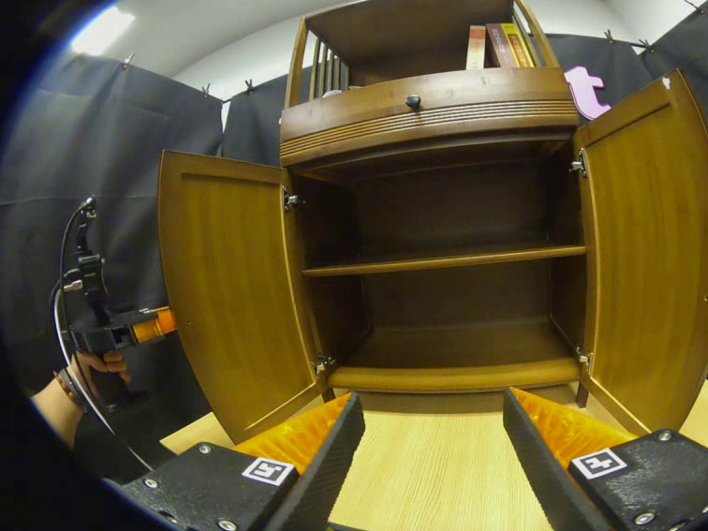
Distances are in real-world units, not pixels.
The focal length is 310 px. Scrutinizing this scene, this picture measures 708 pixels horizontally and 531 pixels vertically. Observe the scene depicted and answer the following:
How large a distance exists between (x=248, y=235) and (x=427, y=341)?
60.9cm

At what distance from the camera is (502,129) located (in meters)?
0.411

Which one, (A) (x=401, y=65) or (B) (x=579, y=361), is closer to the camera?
(B) (x=579, y=361)

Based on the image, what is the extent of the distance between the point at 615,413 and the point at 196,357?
0.652m

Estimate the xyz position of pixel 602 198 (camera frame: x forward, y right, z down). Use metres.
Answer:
(0.328, 0.372, -0.118)

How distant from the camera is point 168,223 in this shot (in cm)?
35.9

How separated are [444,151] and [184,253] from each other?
0.481 m

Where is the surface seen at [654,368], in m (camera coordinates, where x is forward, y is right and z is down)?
(0.206, 0.357, 0.158)

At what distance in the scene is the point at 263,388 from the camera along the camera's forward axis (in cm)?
49.0

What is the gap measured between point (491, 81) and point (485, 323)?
2.555ft

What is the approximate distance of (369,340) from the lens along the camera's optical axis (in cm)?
92.7

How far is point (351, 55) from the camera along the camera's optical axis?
0.821 meters

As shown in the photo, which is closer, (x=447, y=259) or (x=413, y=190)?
(x=447, y=259)

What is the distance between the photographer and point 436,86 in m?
0.446

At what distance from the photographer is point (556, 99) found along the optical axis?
0.357 metres

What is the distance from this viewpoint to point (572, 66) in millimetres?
665

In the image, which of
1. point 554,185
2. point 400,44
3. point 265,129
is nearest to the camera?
point 554,185
